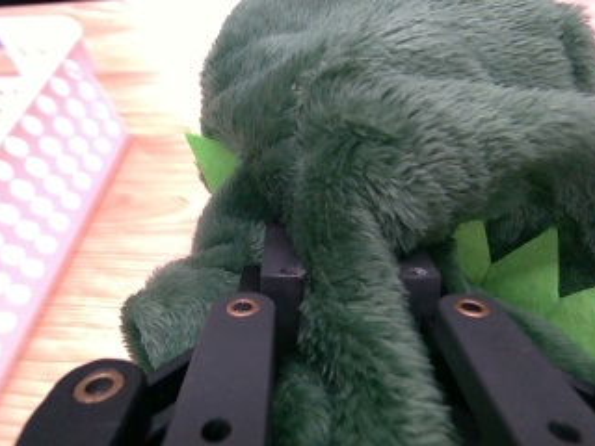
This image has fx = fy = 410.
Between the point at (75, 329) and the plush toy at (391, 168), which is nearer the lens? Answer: The plush toy at (391, 168).
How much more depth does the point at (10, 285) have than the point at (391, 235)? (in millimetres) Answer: About 121mm.
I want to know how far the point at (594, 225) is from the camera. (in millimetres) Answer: About 86mm.
